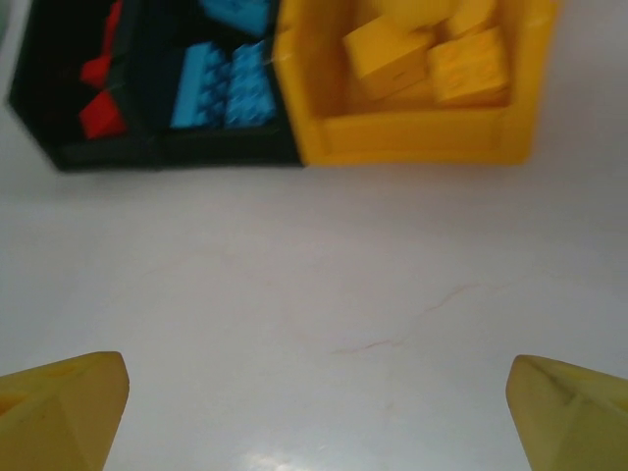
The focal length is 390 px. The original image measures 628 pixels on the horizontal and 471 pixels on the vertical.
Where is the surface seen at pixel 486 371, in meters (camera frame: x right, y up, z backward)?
(0.091, -0.071, -0.201)

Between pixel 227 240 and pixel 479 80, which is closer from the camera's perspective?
pixel 479 80

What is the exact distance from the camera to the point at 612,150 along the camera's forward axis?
19.6 cm

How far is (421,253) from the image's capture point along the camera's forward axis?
226mm

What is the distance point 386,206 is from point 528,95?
97mm

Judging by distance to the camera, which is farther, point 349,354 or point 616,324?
point 349,354

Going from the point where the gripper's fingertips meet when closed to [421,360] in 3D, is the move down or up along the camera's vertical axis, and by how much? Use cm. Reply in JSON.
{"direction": "down", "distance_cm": 3.6}

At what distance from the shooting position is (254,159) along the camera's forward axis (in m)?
0.247

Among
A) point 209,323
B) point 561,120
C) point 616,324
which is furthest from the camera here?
point 209,323

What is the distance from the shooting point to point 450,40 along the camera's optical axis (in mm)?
214

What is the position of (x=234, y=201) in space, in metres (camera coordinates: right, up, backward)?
(-0.058, 0.025, -0.288)

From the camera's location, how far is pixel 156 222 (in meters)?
0.316

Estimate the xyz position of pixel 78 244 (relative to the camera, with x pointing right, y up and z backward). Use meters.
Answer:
(-0.214, -0.009, -0.351)

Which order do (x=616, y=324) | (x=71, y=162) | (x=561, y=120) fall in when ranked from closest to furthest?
(x=616, y=324), (x=561, y=120), (x=71, y=162)

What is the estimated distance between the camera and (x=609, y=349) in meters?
0.182

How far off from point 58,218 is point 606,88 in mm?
440

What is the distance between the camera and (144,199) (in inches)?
12.85

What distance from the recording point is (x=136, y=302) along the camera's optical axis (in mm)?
309

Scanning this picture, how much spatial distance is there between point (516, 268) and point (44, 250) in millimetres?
404

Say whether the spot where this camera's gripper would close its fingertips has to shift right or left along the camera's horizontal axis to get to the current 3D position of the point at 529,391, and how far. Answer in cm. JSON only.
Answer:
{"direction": "right", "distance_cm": 4.8}

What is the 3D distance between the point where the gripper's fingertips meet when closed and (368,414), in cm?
14.9

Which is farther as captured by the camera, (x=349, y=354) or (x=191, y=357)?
(x=191, y=357)

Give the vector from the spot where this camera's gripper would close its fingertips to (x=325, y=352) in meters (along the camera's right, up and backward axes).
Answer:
(0.007, -0.039, -0.145)

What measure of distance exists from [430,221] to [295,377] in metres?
0.128

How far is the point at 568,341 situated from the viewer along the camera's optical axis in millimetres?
189

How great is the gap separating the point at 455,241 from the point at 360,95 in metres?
0.113

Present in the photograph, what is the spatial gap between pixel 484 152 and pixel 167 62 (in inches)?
8.77
